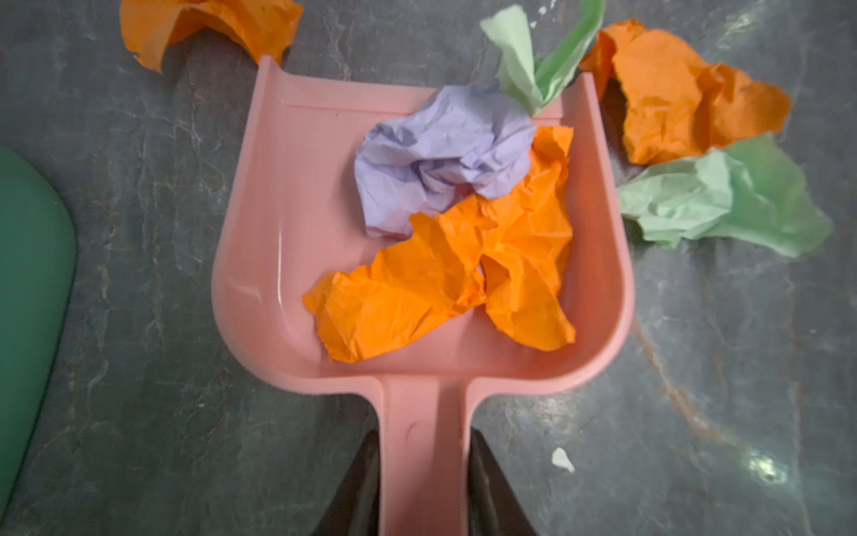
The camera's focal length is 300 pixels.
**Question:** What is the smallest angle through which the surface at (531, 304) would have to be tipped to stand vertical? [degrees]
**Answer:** Approx. 57°

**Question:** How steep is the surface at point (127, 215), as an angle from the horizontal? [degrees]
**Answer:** Approx. 0°

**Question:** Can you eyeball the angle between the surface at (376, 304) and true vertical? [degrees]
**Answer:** Approx. 70°

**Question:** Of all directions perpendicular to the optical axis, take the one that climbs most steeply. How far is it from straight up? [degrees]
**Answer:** Approx. 82°

